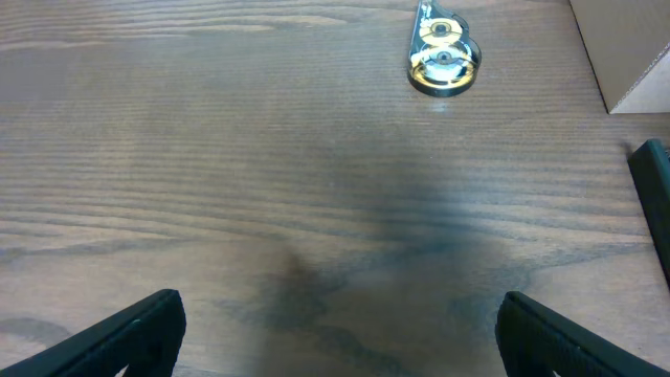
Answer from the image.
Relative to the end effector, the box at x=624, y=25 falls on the right.
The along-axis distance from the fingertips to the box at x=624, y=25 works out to 5.3 in.
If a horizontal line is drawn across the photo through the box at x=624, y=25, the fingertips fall below it.
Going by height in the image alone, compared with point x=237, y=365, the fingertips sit higher.
